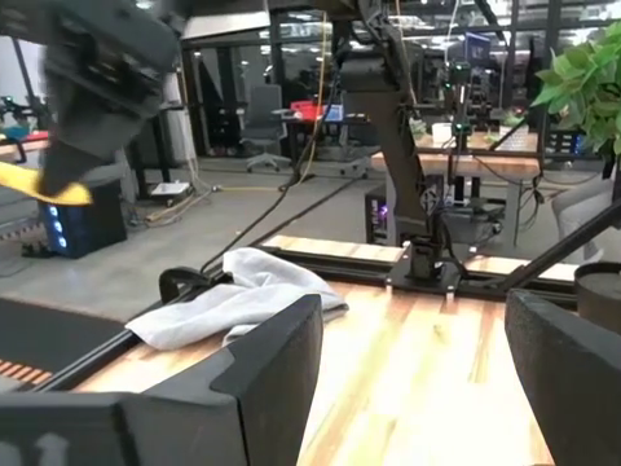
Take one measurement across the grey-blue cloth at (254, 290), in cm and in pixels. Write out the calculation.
Actual size ≈ 28.3 cm
Edge pixels: (138, 317), (317, 276)
Apparent size = √((317 - 138)² + (317 - 276)²) = 184 px
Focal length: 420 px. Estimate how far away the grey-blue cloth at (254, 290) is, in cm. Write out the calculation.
Depth = focal length · actual size / apparent size = 420 · 28.3 / 184 = 64.6 cm
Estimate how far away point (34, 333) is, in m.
2.195
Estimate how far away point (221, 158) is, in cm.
577.1
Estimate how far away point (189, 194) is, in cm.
463.0
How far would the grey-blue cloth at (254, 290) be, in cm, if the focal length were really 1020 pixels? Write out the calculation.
Depth = focal length · actual size / apparent size = 1020 · 28.3 / 184 = 156.9 cm
